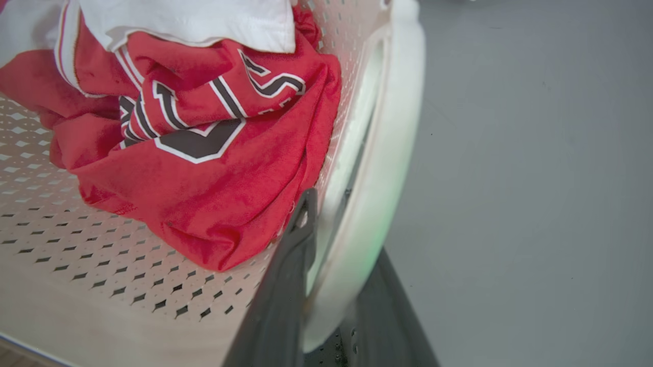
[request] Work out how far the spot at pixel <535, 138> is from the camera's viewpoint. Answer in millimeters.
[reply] About 393 mm.
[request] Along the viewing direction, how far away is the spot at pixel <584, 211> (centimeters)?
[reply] About 38.3 cm.
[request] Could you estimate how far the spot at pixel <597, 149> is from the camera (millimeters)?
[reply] About 395 mm.
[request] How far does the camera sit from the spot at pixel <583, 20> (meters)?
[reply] About 0.395 m.
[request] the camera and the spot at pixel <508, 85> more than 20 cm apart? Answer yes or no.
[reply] Yes.
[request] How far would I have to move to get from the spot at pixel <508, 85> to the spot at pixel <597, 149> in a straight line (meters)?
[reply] About 0.187 m.
